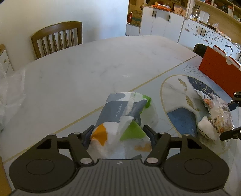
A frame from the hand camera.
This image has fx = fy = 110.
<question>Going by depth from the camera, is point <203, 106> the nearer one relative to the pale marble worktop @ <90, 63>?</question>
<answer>yes</answer>
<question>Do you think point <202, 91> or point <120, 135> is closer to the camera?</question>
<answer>point <120, 135></answer>
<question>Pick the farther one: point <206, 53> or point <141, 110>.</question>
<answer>point <206, 53></answer>
